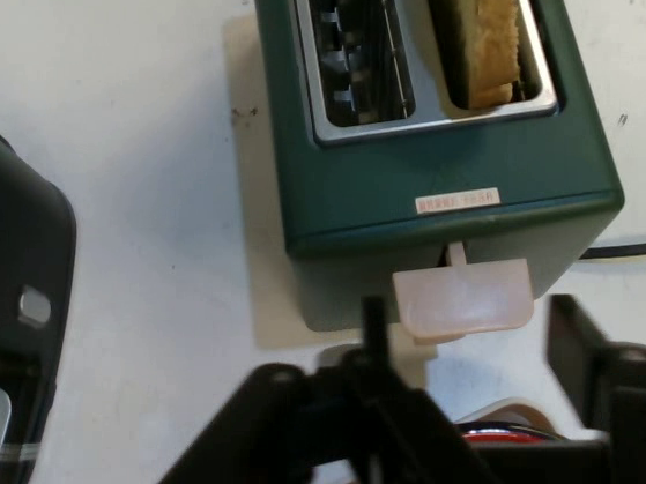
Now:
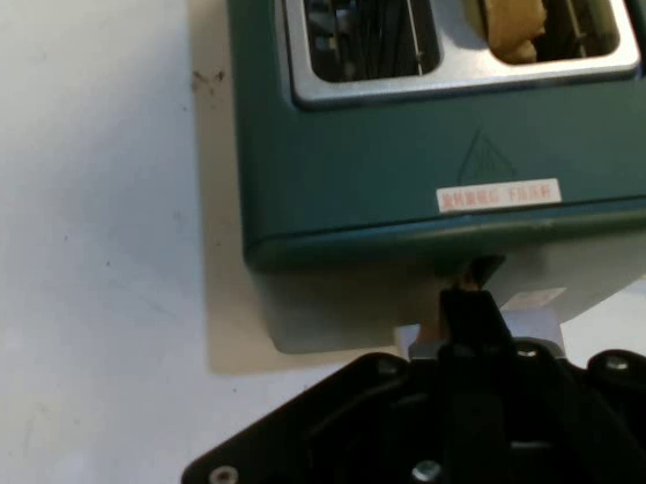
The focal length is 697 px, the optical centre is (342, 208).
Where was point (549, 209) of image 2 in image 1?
[492, 208]
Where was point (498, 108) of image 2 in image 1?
[457, 139]
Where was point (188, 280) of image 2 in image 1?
[236, 277]
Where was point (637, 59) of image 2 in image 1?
[554, 100]
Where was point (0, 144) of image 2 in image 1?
[81, 175]
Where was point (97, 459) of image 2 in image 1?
[172, 420]
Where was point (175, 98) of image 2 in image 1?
[218, 132]
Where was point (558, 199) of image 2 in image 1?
[498, 201]
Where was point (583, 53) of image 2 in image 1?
[518, 98]
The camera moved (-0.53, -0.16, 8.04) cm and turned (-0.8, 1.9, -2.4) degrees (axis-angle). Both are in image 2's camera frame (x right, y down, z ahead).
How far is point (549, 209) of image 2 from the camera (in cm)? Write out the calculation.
Match in image 1: (492, 208)
Lens distortion: small
With the camera's turn undone = (492, 208) rotated by (0.8, -1.9, 2.4) degrees = (468, 204)
Parallax in x = 468 - 549 = -81 px
Pixels from centre = 468 - 342 = 126 px
Depth = (focal length * move right - pixels from centre * move ahead) / parallax = (697 * (-0.53) - 126 * 8.04) / (-81) = (-369.41 - 1013.04) / (-81) = -1382.45 / (-81) = 17.1 cm
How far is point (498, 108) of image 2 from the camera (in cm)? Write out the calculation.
Match in image 1: (457, 139)
Lens distortion: small
With the camera's turn undone = (457, 139) rotated by (0.8, -1.9, 2.4) degrees = (437, 134)
Parallax in x = 437 - 498 = -61 px
Pixels from centre = 437 - 342 = 95 px
Depth = (focal length * move right - pixels from centre * move ahead) / parallax = (697 * (-0.53) - 95 * 8.04) / (-61) = (-369.41 - 763.8) / (-61) = -1133.21 / (-61) = 18.6 cm
